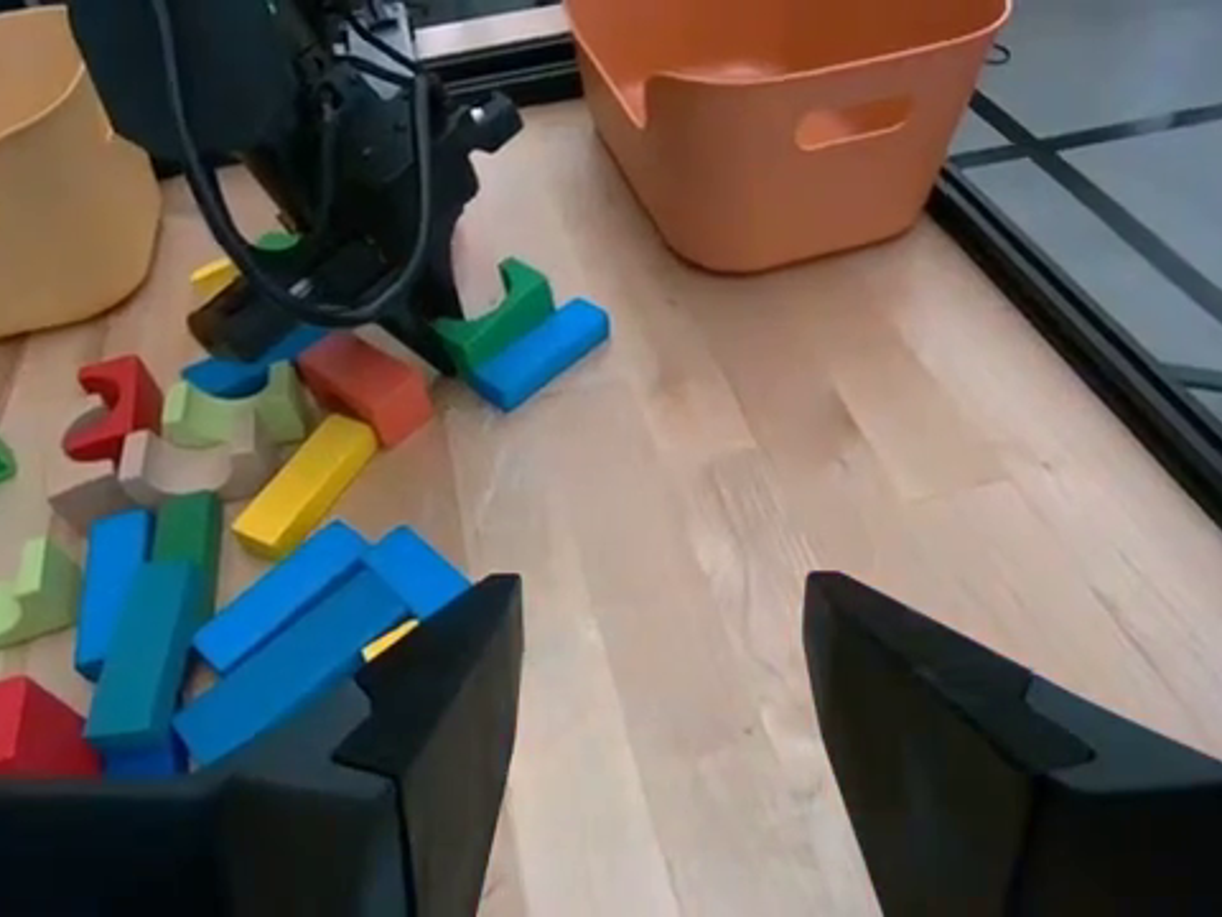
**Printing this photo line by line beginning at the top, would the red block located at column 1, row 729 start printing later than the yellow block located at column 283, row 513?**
yes

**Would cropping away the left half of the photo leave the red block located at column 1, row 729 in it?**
no

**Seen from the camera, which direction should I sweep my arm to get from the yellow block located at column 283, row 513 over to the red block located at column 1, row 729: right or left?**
left

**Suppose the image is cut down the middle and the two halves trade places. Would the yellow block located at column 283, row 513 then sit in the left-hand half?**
no

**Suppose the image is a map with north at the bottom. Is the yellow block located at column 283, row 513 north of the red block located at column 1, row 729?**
no

